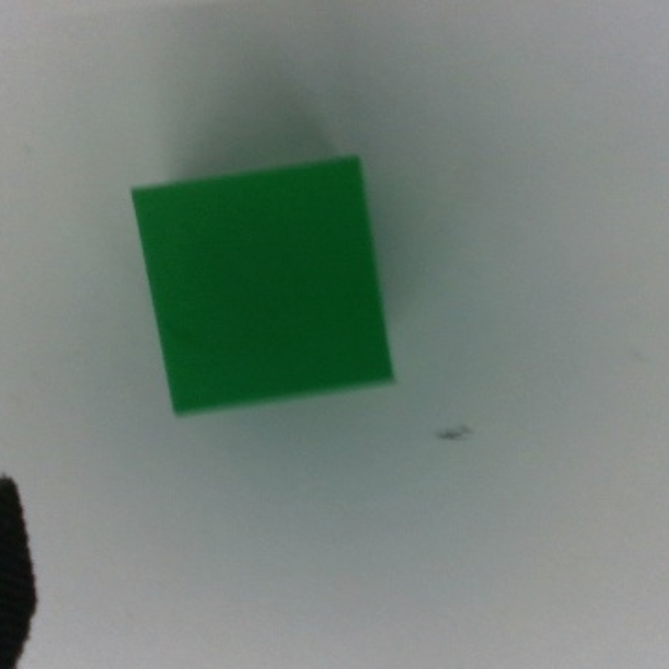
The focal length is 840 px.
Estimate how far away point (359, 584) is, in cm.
23.5
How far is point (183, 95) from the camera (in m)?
0.22
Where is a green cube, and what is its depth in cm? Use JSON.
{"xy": [257, 238], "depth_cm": 17.5}
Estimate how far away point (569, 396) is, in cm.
23.2
